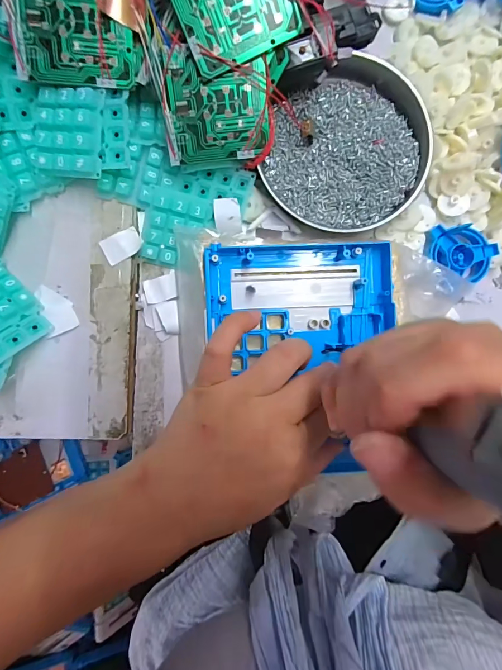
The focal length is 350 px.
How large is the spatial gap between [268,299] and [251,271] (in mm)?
24

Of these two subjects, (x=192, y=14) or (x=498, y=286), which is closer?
(x=192, y=14)

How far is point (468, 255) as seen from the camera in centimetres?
28.6

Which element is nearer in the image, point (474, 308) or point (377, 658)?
point (377, 658)

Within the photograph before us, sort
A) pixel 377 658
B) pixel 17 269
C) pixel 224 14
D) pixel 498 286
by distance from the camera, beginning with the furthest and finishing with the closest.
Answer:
1. pixel 498 286
2. pixel 17 269
3. pixel 224 14
4. pixel 377 658

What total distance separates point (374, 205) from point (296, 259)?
0.270ft

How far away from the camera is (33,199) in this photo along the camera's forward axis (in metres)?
0.26

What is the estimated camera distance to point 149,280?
281 millimetres

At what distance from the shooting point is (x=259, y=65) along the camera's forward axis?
0.757 feet

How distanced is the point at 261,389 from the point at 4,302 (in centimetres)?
19.4

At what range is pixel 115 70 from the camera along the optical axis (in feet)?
0.75

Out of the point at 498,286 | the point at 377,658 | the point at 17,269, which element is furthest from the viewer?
the point at 498,286

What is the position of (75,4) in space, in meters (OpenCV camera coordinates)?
(-0.113, -0.212, 0.214)

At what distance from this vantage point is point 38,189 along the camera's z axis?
25.6 centimetres

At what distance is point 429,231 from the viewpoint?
0.935 feet

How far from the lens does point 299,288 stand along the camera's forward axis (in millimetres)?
265

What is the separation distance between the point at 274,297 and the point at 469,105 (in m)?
0.22

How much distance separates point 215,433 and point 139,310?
13.3 centimetres

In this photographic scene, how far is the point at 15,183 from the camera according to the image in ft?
0.81

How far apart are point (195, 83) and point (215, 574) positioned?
1.275 feet

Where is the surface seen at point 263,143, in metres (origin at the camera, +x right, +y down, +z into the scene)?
(0.009, -0.140, 0.252)

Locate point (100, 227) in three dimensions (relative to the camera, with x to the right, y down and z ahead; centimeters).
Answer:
(-11.7, -8.4, 26.9)

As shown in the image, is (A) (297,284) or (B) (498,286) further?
(B) (498,286)
